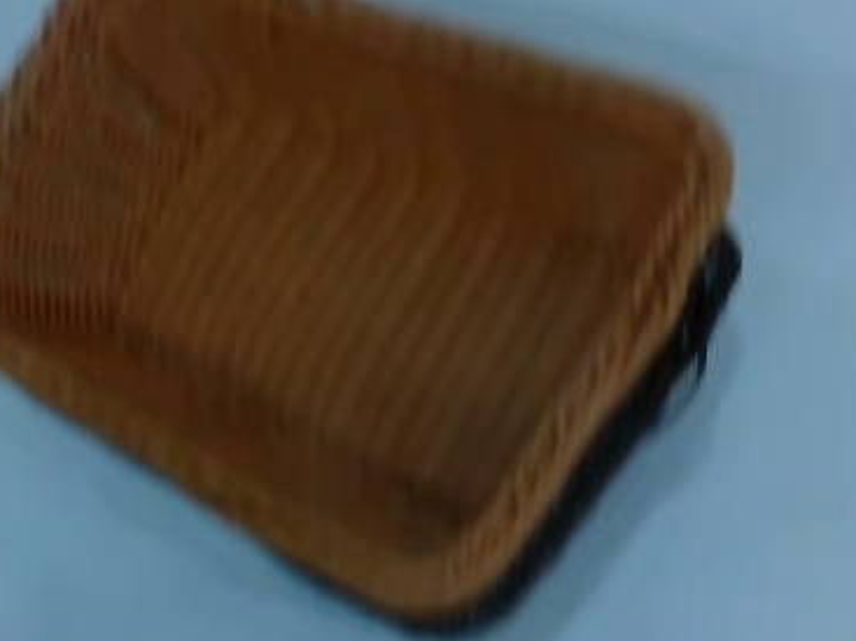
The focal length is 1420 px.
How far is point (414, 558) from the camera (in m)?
0.502
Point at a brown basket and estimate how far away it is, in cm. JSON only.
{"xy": [346, 257], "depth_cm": 65.7}
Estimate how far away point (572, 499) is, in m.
0.548
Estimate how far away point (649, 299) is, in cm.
49.2
